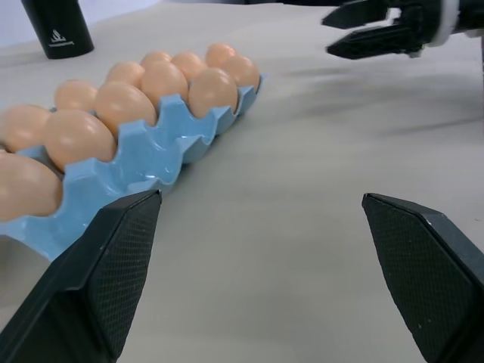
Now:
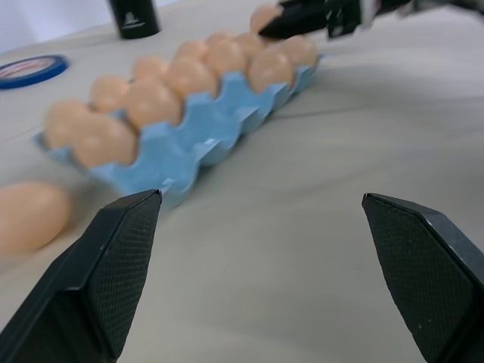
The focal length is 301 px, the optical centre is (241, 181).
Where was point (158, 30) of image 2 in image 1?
[90, 49]
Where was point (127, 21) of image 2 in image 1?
[55, 39]
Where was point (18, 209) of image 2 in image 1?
out of view
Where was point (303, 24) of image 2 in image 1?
moved
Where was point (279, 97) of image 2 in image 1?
[223, 120]
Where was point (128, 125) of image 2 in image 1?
[50, 164]
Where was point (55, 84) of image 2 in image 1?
out of view
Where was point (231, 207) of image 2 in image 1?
[177, 251]
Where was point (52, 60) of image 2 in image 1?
out of view
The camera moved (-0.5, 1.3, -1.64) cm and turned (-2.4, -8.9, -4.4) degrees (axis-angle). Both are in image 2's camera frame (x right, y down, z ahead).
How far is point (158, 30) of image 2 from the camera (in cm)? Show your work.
In image 1: (90, 49)
Lens distortion: small
With the camera's turn undone = (90, 49) rotated by (2.4, 8.9, 4.4) degrees = (153, 33)
Shift in x = 153 - 158 = -5 px, too small to triangulate
Depth ≈ 55.8 cm
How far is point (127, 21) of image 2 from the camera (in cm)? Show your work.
In image 1: (55, 39)
Lens distortion: small
With the camera's turn undone = (55, 39) rotated by (2.4, 8.9, 4.4) degrees = (122, 23)
Shift in x = 122 - 127 = -5 px, too small to triangulate
Depth ≈ 51.3 cm
